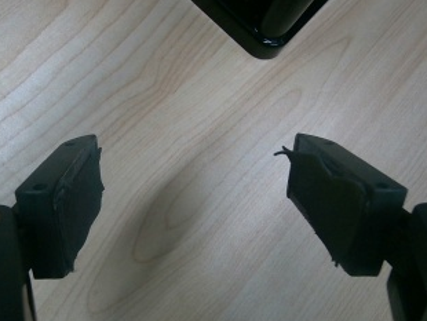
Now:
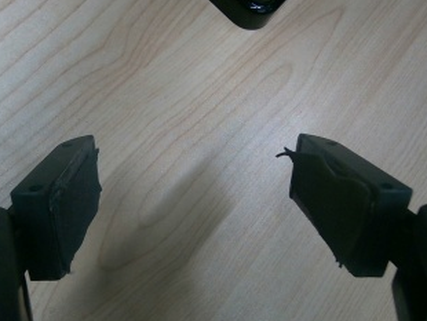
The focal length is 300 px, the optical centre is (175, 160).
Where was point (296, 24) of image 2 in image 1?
[306, 53]
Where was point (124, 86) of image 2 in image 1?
[156, 109]
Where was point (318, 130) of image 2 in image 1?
hidden
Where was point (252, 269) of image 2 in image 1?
[263, 267]
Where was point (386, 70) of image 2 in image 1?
[391, 93]
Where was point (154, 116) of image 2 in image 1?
[180, 134]
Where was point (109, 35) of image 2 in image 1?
[144, 67]
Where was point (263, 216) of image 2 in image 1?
[274, 222]
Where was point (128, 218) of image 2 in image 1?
[158, 220]
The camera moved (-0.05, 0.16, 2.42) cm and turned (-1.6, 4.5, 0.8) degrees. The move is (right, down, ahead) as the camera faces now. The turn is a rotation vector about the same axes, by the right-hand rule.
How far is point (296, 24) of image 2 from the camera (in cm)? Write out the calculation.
In image 1: (306, 53)
Lens distortion: small
Corrected for the turn = (306, 53) rotated by (1.6, -4.5, -0.8) degrees = (278, 45)
Disparity in y = 45 - 24 = 21 px
Pixels from centre = 45 - 160 = -115 px
Depth = (focal length * move down - pixels from centre * move ahead) / disparity = (300 * 0.16 - (-115) * 2.42) / 21 = (48 - (-278.3)) / 21 = 326.3 / 21 = 15.5 cm
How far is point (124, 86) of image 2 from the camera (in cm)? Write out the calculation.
In image 1: (156, 109)
Lens distortion: small
Corrected for the turn = (156, 109) rotated by (1.6, -4.5, -0.8) degrees = (131, 100)
Disparity in y = 100 - 86 = 14 px
Pixels from centre = 100 - 160 = -60 px
Depth = (focal length * move down - pixels from centre * move ahead) / disparity = (300 * 0.16 - (-60) * 2.42) / 14 = (48 - (-145.2)) / 14 = 193.2 / 14 = 13.8 cm
